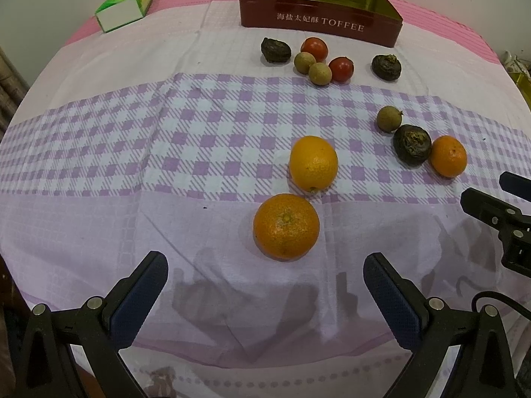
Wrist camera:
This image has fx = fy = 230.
Input: From the point of view of a person staring straight into this camera, is the green tissue box at pixel (x=116, y=14) toward their right or left?
[A] left
[B] right
Output: B
Input: To push the dark round fruit at pixel (x=411, y=140) away from the orange at pixel (x=285, y=221), which side of the dark round fruit at pixel (x=411, y=140) does my hand go on, left or right, from the camera's view?
[A] left
[B] right
Output: A
Input: A scanner reads this picture one horizontal line at a time, beginning with the bottom line. Which of the orange at pixel (x=285, y=221) or the dark round fruit at pixel (x=411, y=140) does it reach first?
[A] the dark round fruit
[B] the orange
Output: B
Input: Towing the orange at pixel (x=285, y=221) and the red fruit at pixel (x=342, y=67) away from the lens together, is the red fruit at pixel (x=342, y=67) the trailing one?
[A] no
[B] yes
Output: A
Input: To start with the rightmost of the two items in the image, which should the arm pick up, the dark round fruit at pixel (x=411, y=140) or the orange at pixel (x=285, y=221)?
[A] the dark round fruit
[B] the orange
Output: A
